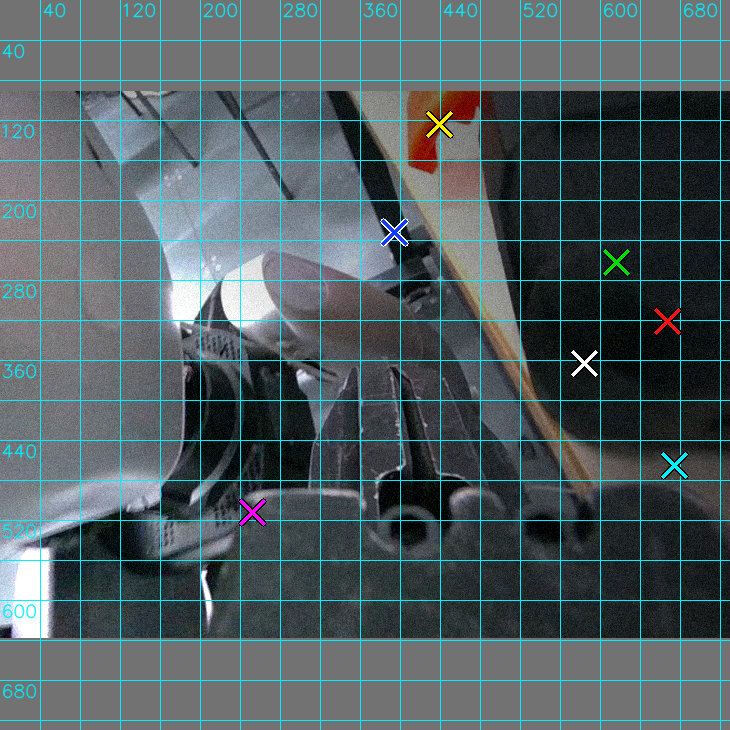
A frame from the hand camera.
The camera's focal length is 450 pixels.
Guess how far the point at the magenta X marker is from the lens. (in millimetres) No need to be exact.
52

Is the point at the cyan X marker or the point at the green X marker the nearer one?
point at the green X marker

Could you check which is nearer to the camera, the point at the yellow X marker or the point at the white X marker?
point at the white X marker

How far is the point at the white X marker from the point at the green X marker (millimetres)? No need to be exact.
29

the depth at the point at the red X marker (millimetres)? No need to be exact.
98

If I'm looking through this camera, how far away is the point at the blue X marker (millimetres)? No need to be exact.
863

